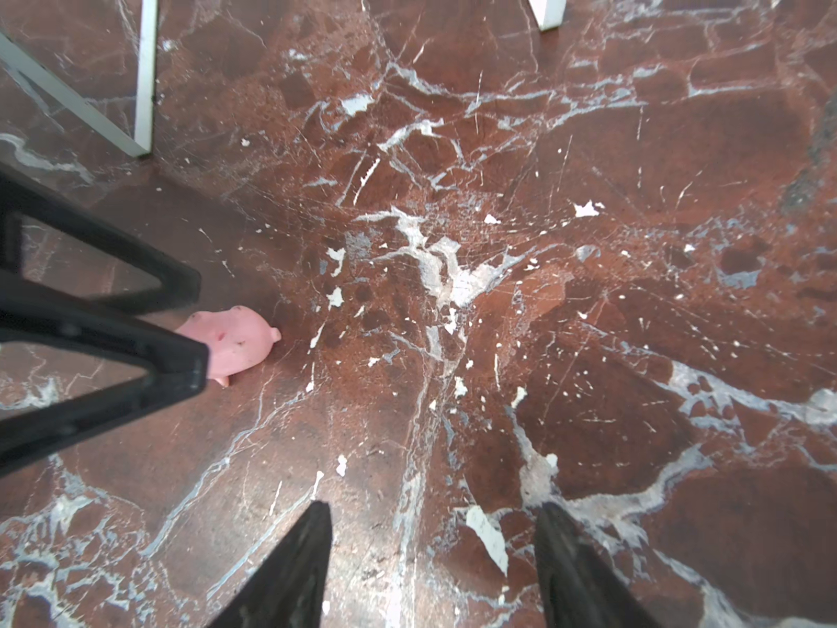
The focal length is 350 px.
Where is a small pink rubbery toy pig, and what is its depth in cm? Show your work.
Pixel: (237, 334)
Endpoints: (213, 312), (251, 366)
Span in the image = √((251 - 213)² + (366 - 312)²) = 66 px
True span ≈ 3.2 cm
Depth = focal length × true span / span in the image = 350 × 3.2 / 66 = 17.0 cm
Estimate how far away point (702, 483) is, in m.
0.150
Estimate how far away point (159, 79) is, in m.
0.265
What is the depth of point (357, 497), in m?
0.168
